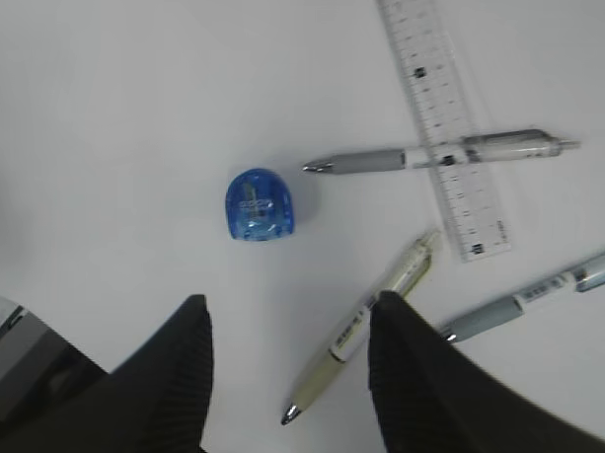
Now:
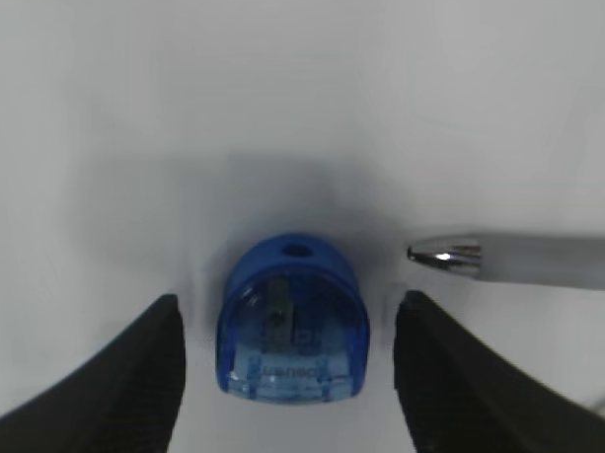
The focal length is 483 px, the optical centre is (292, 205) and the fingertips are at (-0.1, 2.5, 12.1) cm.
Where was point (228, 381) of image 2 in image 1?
[235, 234]
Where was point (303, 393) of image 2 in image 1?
[269, 234]
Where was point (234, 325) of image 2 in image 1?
[233, 205]
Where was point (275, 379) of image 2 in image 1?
[256, 228]
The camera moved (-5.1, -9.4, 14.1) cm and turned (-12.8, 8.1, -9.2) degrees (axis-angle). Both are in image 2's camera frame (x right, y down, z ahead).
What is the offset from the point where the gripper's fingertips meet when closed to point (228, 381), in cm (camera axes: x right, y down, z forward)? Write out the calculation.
In image 1: (235, 234)
Lens distortion: small
Corrected for the turn = (235, 234) rotated by (12.8, -8.1, 9.2) degrees = (168, 109)
Shift in y = 109 − 381 = -272 px
Pixels from centre = 109 − 205 = -96 px
Depth = (focal length × move down − pixels from centre × move ahead) / shift = (483 × (-9.4) − (-96) × 14.1) / (-272) = (-4540.2 − (-1353.6)) / (-272) = -3186.6 / (-272) = 11.7 cm
Right of the camera = (x − centre x) × depth / focal length = (228 − 292) × 11.7 / 483 = -1.6 cm
Down from the camera = (y − centre y) × depth / focal length = (381 − 205) × 11.7 / 483 = 4.3 cm
Offset = (right, down, depth) − fingertips = (-1.6, 4.3, 11.7) − (-0.1, 2.5, 12.1) = (-1.5, 1.8, -0.4) cm
Between the fingers? maybe
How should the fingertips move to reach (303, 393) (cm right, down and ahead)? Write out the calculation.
In image 1: (269, 234)
Lens distortion: small
Corrected for the turn = (269, 234) rotated by (12.8, -8.1, 9.2) degrees = (203, 115)
Shift in y = 115 − 393 = -278 px
Pixels from centre = 115 − 205 = -90 px
Depth = (focal length × move down − pixels from centre × move ahead) / shift = (483 × (-9.4) − (-90) × 14.1) / (-278) = (-4540.2 − (-1269)) / (-278) = -3271.2 / (-278) = 11.8 cm
Right of the camera = (x − centre x) × depth / focal length = (303 − 292) × 11.8 / 483 = 0.3 cm
Down from the camera = (y − centre y) × depth / focal length = (393 − 205) × 11.8 / 483 = 4.6 cm
Offset = (right, down, depth) − fingertips = (0.3, 4.6, 11.8) − (-0.1, 2.5, 12.1) = (0.4, 2.1, -0.3) cm
Between the fingers? maybe
